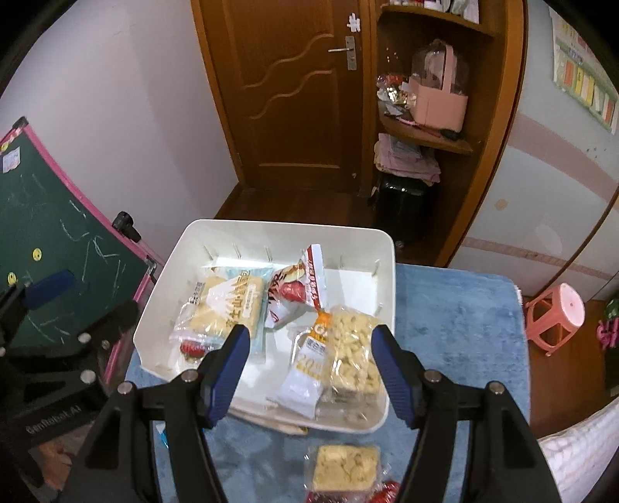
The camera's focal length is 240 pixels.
Of the spot at pixel (410, 185) and the spot at pixel (252, 176), the one sitting further away is the spot at pixel (252, 176).
The spot at pixel (326, 258) is at a depth of thirty-six centimetres.
For the spot at pixel (381, 399) versus the spot at pixel (286, 155), the deeper object is the spot at pixel (286, 155).
The spot at pixel (341, 343) appears at a camera distance of twenty-three centimetres.
The distance between the camera and the spot at pixel (334, 103) comes out to one hundred four centimetres.
